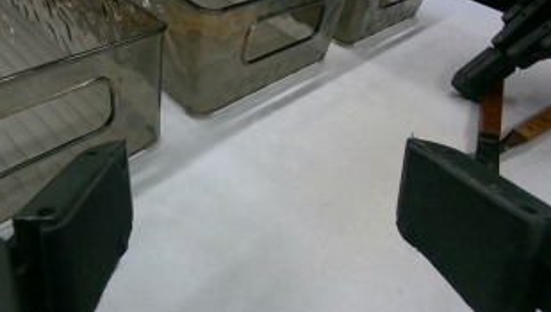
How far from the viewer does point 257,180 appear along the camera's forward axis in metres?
0.226

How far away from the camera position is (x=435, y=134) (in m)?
0.297

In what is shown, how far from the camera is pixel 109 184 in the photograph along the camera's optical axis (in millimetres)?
82

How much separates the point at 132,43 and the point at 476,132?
260 millimetres

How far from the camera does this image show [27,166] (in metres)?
0.161

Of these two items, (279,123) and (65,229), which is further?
(279,123)

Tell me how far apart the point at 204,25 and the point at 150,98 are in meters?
0.049

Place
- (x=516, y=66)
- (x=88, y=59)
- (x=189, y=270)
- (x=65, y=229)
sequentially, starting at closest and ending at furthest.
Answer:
1. (x=65, y=229)
2. (x=88, y=59)
3. (x=189, y=270)
4. (x=516, y=66)

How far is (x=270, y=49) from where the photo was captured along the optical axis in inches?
13.26

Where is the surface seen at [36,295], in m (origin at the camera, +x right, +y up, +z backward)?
(-0.042, -0.024, -0.065)

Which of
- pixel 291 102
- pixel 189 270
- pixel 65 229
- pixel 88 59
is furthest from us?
pixel 291 102

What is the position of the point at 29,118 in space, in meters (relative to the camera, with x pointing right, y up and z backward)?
(-0.148, 0.022, -0.217)

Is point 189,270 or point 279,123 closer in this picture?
point 189,270

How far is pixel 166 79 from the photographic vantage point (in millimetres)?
253

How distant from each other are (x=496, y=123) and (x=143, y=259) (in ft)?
0.887

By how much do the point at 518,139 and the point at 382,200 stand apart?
0.137m

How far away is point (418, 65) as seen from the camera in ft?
1.215

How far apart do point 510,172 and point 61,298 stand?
0.965 ft

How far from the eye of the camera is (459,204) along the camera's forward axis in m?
0.082

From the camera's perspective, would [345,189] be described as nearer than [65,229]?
No

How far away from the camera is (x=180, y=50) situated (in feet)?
0.746

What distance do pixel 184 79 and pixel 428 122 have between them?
0.188 metres

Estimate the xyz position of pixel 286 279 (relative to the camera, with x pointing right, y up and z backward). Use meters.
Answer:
(0.004, -0.058, -0.186)
